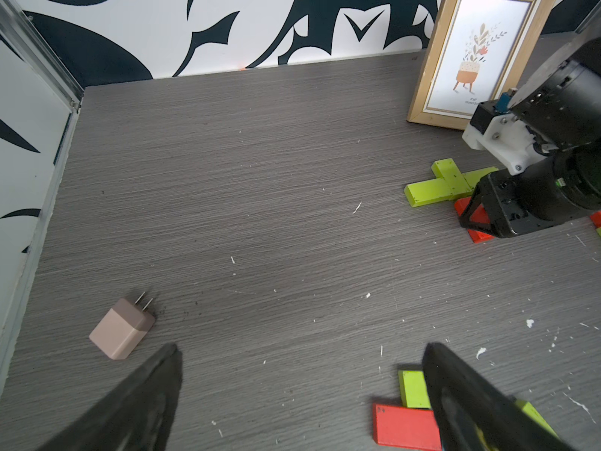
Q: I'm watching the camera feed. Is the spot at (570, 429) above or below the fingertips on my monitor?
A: Below
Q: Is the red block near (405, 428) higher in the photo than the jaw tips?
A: No
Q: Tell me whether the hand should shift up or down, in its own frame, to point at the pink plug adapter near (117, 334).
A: Down
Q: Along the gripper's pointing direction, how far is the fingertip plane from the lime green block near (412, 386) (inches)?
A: 3.7 inches
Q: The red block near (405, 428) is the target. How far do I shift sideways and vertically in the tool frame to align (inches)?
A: Right: 4.1 inches, then down: 7.5 inches
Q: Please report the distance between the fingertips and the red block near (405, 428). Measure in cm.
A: 22.6 centimetres
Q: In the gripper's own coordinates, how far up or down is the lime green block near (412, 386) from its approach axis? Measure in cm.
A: Down: 17.1 centimetres
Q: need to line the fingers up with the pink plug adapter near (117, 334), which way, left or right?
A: Left
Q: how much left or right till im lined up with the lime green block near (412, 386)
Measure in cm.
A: Right: 11.7 centimetres
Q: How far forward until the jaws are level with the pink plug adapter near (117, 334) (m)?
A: 0.124 metres
